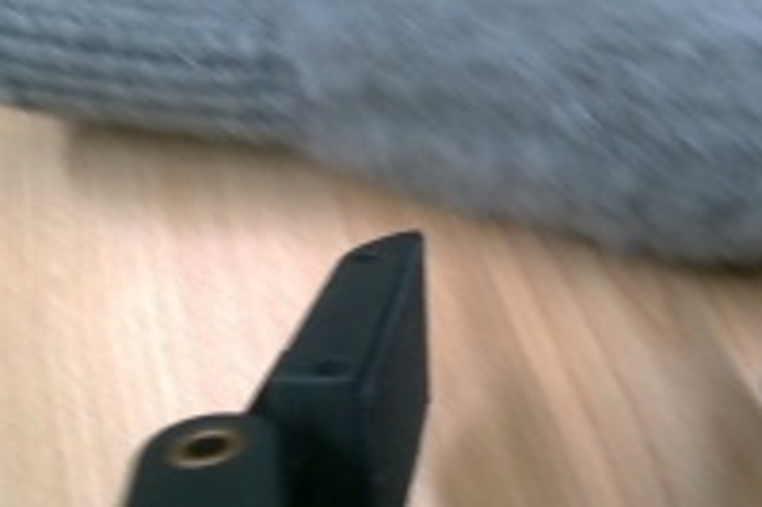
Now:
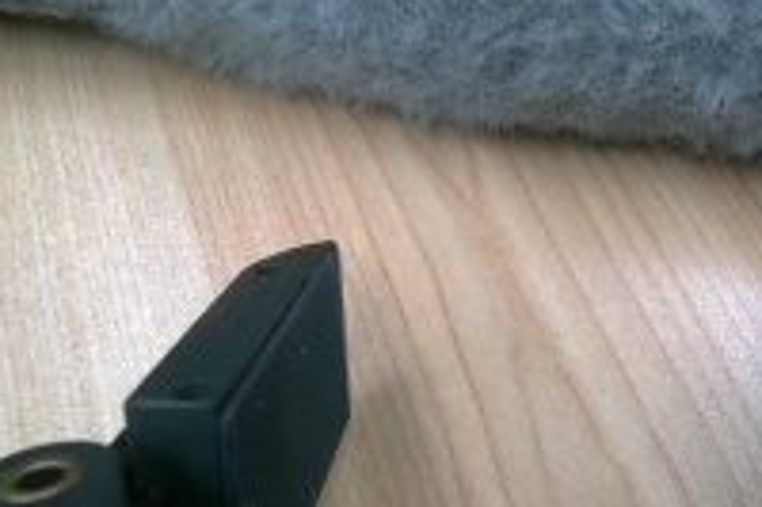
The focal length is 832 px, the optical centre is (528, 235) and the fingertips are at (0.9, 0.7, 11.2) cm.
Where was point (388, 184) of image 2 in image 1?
[578, 305]
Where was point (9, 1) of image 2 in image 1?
[208, 130]
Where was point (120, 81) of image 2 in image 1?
[306, 200]
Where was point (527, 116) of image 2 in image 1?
[735, 255]
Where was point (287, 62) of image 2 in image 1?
[485, 195]
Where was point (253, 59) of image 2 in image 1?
[449, 190]
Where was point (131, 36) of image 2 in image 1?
[326, 164]
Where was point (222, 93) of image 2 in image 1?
[406, 213]
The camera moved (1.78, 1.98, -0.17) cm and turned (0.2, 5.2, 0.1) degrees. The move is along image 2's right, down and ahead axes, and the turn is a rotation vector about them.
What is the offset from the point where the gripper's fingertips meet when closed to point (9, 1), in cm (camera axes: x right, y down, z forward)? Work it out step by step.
Match in image 1: (208, 130)
Lens distortion: small
Corrected for the turn = (208, 130) rotated by (-0.2, -5.2, -0.1) degrees = (118, 129)
Parallax in y = 129 - 1 = 128 px
Pixels from centre = 129 - 235 = -106 px
Depth = (focal length * move down - pixels from centre * move ahead) / parallax = (832 * 1.98 - (-106) * (-0.17)) / 128 = (1647.36 - 18.02) / 128 = 1629.34 / 128 = 12.7 cm
Right of the camera = (x - centre x) * depth / focal length = (9 - 528) * 12.7 / 832 = -7.9 cm
Down from the camera = (y - centre y) * depth / focal length = (1 - 235) * 12.7 / 832 = -3.6 cm
Offset = (right, down, depth) - fingertips = (-7.9, -3.6, 12.7) - (0.9, 0.7, 11.2) = (-8.8, -4.3, 1.5) cm
Is that point where the fingertips would close? no
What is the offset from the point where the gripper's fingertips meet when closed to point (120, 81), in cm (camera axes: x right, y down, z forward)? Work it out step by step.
Match in image 1: (306, 200)
Lens distortion: small
Corrected for the turn = (306, 200) rotated by (-0.2, -5.2, -0.1) degrees = (223, 202)
Parallax in y = 202 - 81 = 121 px
Pixels from centre = 202 - 235 = -33 px
Depth = (focal length * move down - pixels from centre * move ahead) / parallax = (832 * 1.98 - (-33) * (-0.17)) / 121 = (1647.36 - 5.61) / 121 = 1641.75 / 121 = 13.6 cm
Right of the camera = (x - centre x) * depth / focal length = (120 - 528) * 13.6 / 832 = -6.7 cm
Down from the camera = (y - centre y) * depth / focal length = (81 - 235) * 13.6 / 832 = -2.5 cm
Offset = (right, down, depth) - fingertips = (-6.7, -2.5, 13.6) - (0.9, 0.7, 11.2) = (-7.6, -3.2, 2.4) cm
Is that point where the fingertips would close? no
